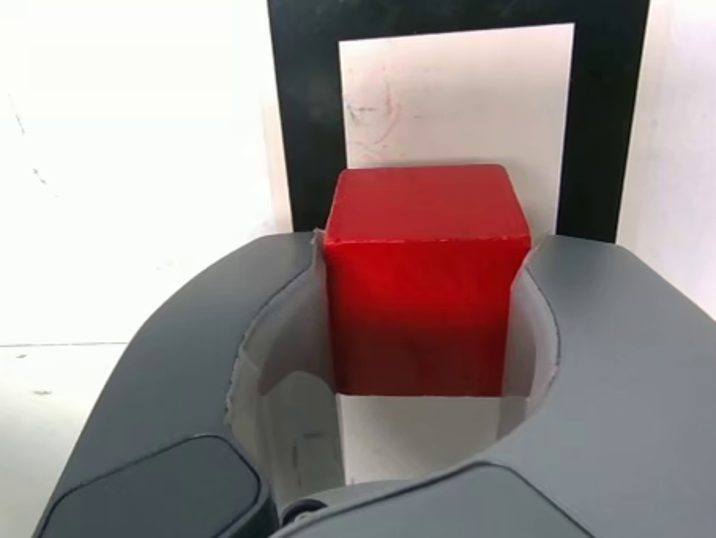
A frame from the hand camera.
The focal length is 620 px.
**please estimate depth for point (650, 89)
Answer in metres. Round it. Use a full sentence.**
Point (650, 89) sits 0.17 m from the camera.

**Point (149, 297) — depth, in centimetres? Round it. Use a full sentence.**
Point (149, 297) sits 20 cm from the camera.

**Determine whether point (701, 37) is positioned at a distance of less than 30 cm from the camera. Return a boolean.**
true

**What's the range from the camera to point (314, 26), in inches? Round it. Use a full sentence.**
The distance from the camera to point (314, 26) is 6 in.

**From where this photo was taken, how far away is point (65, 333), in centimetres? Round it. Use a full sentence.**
Point (65, 333) has a depth from the camera of 21 cm.

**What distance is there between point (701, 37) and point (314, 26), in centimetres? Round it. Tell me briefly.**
Straight-line distance, point (701, 37) to point (314, 26): 10 cm.

